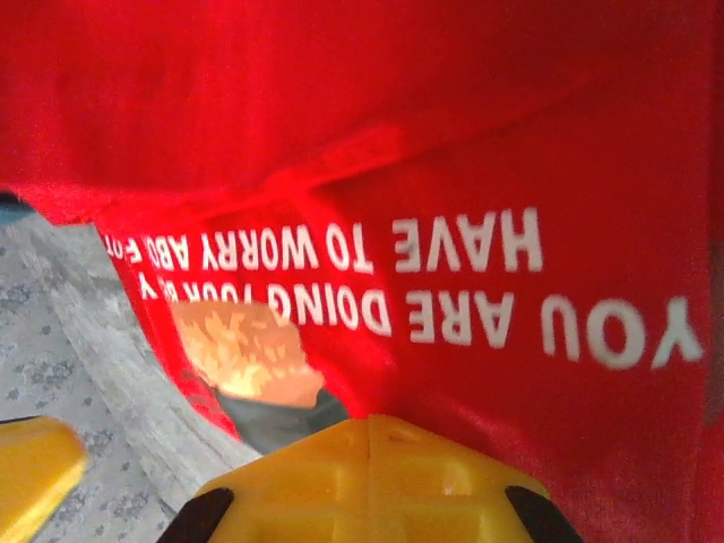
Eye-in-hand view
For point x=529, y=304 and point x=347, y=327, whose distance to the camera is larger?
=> point x=347, y=327
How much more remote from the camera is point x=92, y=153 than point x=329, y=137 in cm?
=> 4.5 centimetres
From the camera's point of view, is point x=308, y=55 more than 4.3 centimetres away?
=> yes
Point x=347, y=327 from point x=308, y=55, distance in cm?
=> 5.2 centimetres
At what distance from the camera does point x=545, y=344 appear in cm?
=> 6.7 centimetres
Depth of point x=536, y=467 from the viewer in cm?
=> 7.5 centimetres
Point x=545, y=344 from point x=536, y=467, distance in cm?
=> 2.4 centimetres
